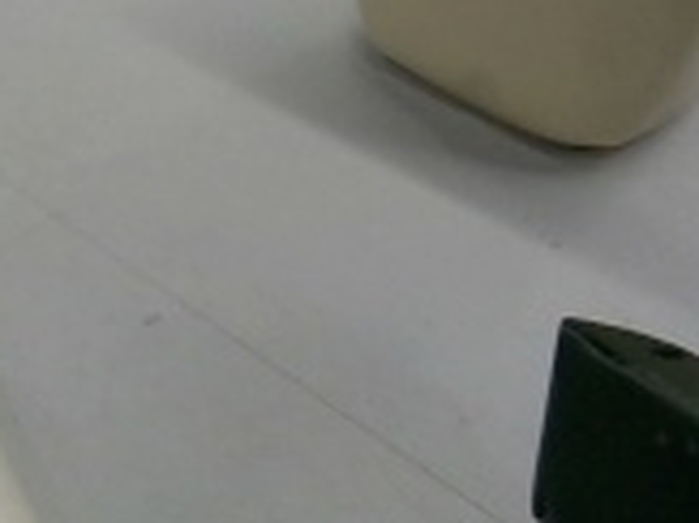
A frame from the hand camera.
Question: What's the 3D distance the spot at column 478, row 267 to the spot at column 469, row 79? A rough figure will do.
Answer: 5 cm

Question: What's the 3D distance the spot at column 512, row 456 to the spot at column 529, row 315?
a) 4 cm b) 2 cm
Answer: a)

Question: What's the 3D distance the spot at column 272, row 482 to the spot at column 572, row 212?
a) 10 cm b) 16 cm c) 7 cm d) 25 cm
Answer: a)

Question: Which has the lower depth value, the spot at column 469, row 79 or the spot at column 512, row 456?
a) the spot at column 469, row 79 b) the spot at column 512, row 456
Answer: b)

